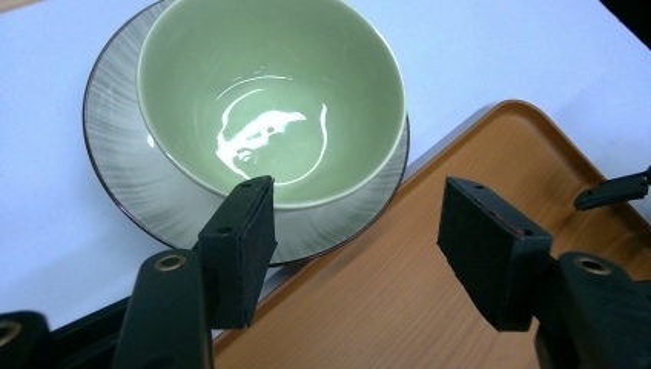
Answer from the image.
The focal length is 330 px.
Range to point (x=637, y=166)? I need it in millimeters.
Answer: ~337 millimeters
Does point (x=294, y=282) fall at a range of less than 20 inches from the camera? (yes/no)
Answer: yes
